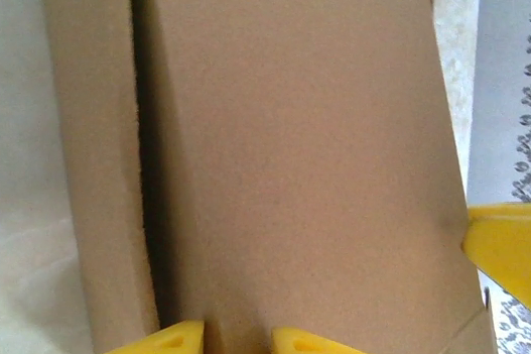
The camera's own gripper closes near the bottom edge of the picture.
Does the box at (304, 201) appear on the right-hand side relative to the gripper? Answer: yes
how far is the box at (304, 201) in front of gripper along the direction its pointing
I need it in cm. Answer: 2.6 centimeters
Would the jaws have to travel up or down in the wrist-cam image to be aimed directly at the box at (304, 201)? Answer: up
